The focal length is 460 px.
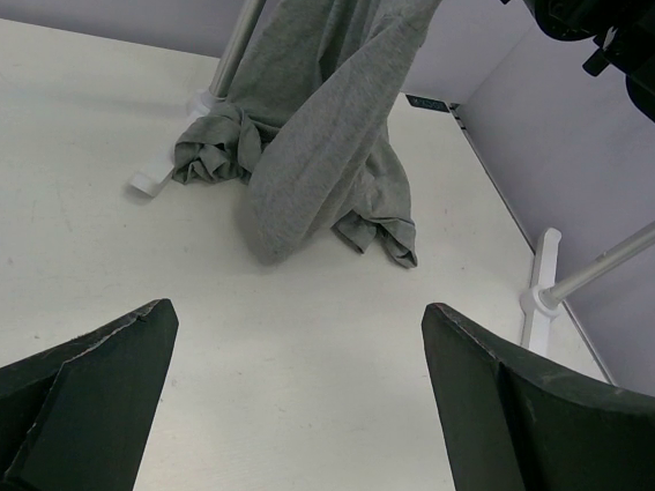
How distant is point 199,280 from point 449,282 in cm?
37.0

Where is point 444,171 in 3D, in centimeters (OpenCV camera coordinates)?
(21.0, -13.3, 82.8)

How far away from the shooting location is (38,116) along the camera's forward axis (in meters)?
0.513

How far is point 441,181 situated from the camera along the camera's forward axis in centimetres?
80.9

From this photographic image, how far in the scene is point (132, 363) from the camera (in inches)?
4.50

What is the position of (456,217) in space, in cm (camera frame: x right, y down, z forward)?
(21.7, -4.6, 77.0)

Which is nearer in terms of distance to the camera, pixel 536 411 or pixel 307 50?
pixel 536 411

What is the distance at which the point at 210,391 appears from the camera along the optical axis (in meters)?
0.434

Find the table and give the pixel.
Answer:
(299, 313)

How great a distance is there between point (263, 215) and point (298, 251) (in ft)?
0.298

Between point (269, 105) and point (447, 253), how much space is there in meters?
0.346

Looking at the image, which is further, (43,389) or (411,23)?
(411,23)

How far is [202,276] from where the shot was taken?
0.497 m

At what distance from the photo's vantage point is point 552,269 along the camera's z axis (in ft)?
2.535

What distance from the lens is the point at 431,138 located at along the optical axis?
2.861 ft

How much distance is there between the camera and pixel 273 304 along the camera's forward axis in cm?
51.9

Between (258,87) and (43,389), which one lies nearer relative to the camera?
(43,389)

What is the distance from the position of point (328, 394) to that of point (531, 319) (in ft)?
1.208
